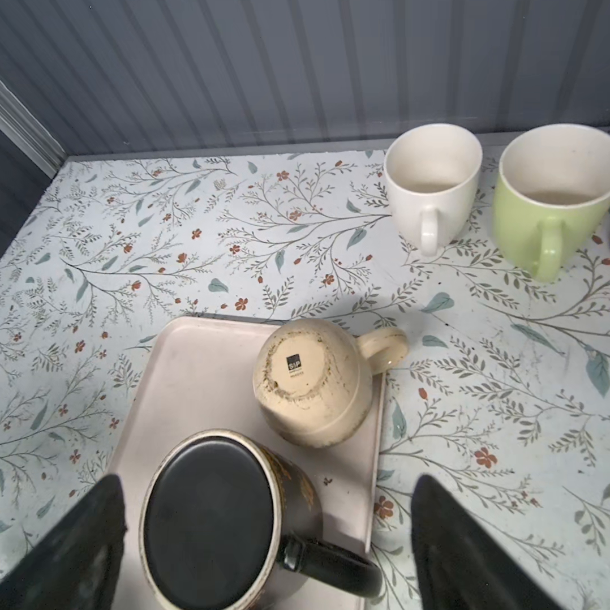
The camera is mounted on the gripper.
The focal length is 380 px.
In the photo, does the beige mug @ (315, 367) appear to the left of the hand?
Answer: nope
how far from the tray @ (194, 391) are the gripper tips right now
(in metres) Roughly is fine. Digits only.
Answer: 0.34
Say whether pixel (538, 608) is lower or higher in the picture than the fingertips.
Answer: lower
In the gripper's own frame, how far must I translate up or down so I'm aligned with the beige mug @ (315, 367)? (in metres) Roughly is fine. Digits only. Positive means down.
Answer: 0.10
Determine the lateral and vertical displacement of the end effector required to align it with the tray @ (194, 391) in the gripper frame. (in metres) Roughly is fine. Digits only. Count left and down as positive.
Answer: 0.09, 0.20
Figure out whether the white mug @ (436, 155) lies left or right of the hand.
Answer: right
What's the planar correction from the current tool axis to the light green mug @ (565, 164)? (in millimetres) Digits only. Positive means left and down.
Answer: -250, -25
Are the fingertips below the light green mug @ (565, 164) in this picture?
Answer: yep
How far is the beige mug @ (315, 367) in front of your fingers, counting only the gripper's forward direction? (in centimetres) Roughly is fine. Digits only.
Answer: 17
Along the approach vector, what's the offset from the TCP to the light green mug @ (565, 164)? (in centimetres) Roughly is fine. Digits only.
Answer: 27
